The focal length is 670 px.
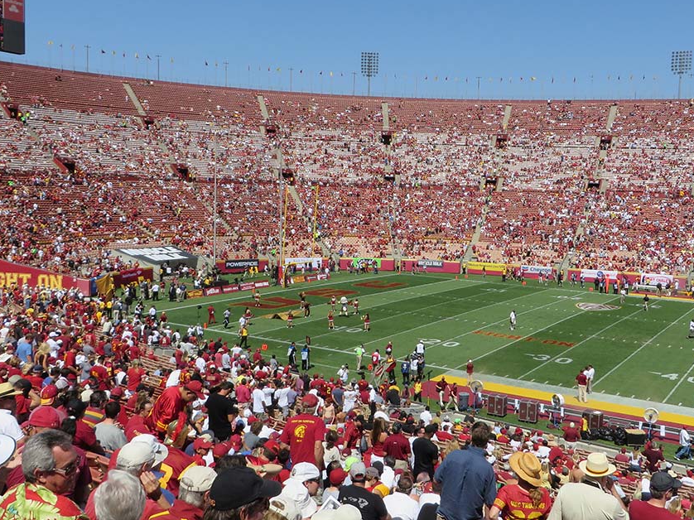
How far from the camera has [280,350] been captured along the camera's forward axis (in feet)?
93.7

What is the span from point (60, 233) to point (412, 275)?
83.2 feet

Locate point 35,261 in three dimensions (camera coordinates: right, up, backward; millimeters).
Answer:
(-17900, -68, -40213)

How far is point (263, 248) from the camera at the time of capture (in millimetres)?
54918

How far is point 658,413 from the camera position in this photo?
2118 cm

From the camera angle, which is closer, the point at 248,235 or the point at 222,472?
the point at 222,472

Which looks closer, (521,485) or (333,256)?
(521,485)

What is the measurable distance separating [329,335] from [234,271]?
18.9 meters

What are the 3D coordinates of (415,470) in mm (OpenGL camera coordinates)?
(962, -2945, -9381)

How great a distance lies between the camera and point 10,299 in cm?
2915

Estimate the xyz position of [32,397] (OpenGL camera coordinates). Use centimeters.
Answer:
(-467, -206, -1043)

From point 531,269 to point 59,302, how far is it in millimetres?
35301

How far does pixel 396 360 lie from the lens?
2705 cm

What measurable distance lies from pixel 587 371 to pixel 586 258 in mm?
33957

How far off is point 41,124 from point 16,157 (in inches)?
293

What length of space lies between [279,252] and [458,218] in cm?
1892

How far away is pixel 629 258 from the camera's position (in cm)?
5280

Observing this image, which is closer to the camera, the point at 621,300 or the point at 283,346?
the point at 283,346

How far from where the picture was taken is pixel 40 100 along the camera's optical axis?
204ft

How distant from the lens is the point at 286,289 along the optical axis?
4452 centimetres

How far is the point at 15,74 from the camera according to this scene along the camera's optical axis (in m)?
63.7

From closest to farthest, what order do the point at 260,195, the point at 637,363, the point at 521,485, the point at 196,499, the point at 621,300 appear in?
the point at 196,499 < the point at 521,485 < the point at 637,363 < the point at 621,300 < the point at 260,195

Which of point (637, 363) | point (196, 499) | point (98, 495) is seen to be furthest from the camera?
point (637, 363)
